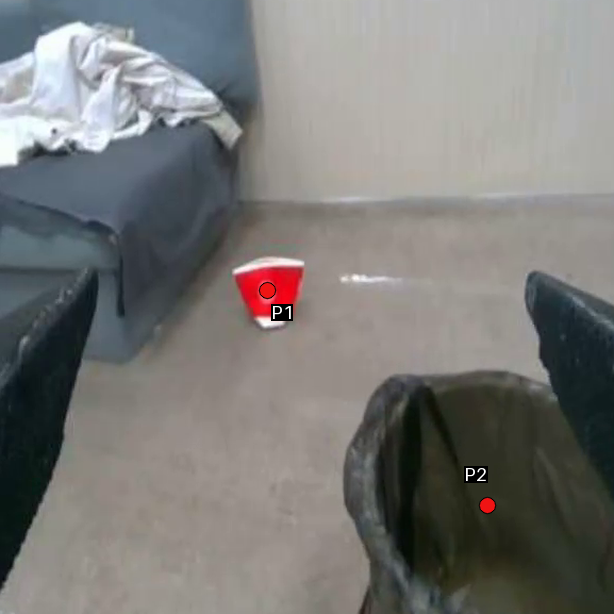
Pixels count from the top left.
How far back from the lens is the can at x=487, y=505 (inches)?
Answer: 21.6
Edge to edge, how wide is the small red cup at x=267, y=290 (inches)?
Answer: 5.1
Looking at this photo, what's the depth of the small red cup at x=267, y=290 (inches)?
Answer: 43.8
